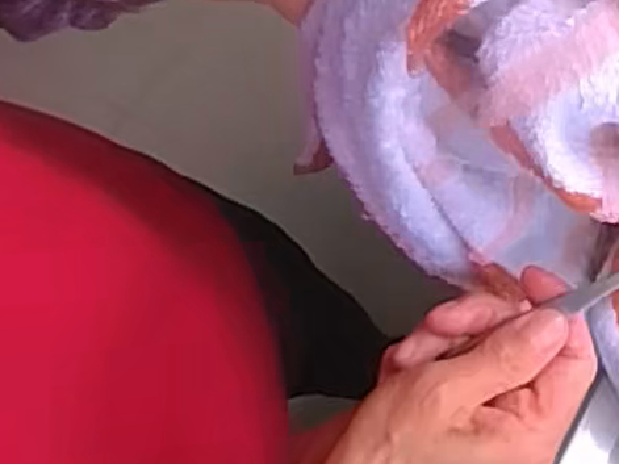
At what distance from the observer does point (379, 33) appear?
25.3cm

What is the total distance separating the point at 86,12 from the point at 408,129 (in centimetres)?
16.1

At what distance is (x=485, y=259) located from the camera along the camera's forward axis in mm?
348

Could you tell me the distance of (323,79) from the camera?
28.9cm

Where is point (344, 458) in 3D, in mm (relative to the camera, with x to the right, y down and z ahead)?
(12, 77, 315)

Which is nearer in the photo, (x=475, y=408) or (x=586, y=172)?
(x=586, y=172)

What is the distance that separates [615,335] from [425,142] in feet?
0.492

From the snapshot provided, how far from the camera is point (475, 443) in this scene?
31.4cm

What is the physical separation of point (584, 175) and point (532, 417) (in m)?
0.093

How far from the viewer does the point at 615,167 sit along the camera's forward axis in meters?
0.291

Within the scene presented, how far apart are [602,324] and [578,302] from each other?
0.056 metres

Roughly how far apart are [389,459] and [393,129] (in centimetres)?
11.3

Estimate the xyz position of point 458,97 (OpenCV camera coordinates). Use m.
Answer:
(0.048, -0.043, 0.294)

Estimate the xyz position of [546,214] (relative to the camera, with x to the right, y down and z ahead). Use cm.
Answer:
(9.2, -0.7, 35.3)

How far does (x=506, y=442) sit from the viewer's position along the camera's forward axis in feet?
1.030

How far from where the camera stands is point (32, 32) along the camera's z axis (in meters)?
0.377

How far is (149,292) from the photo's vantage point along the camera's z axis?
388mm

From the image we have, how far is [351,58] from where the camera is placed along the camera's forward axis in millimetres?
270

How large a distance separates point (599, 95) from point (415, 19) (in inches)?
2.21

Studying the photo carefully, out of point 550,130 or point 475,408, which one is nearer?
point 550,130
